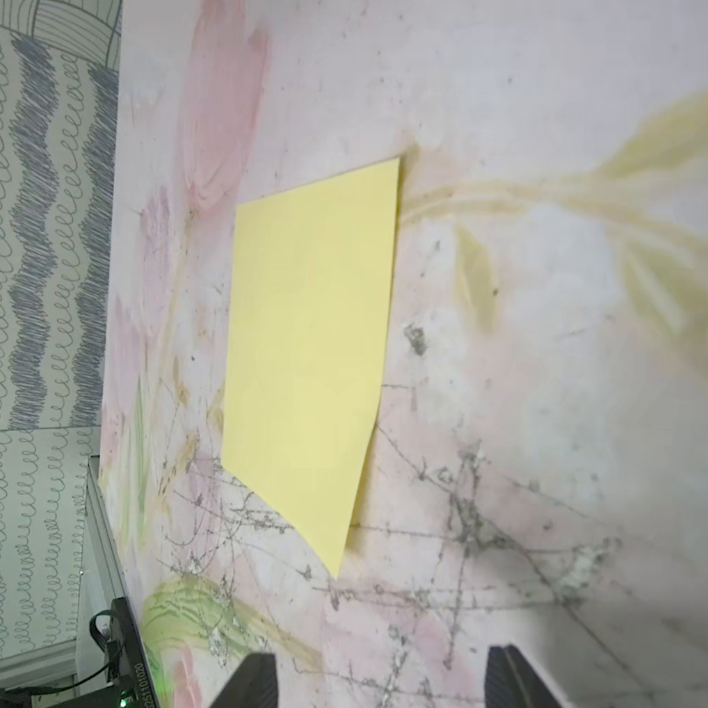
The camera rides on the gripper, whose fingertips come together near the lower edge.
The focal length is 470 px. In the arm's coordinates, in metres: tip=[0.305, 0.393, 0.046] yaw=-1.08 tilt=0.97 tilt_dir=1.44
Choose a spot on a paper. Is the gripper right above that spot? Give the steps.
Paper: at (307, 360)
Where the gripper would land: (477, 631)
Gap right in the picture: about -0.077 m
Gap up in the picture: about 0.071 m
Picture right, in the arm's axes = (cos(yaw), sin(yaw)) = (cos(-1.08), sin(-1.08)) = (0.471, -0.882)
Picture up, in the arm's axes = (-sin(yaw), cos(yaw)) = (0.882, 0.471)
Move = gap right * picture right + gap up * picture up = -0.077 * (0.471, -0.882) + 0.071 * (0.882, 0.471) = (0.026, 0.101) m
Target = tip + move = (0.305, 0.393) + (0.026, 0.101) = (0.331, 0.494) m
Length of the move = sqrt(0.026^2 + 0.101^2) = 0.104 m
Lined up (within 0.02 m)? 0.104 >= 0.02, so no
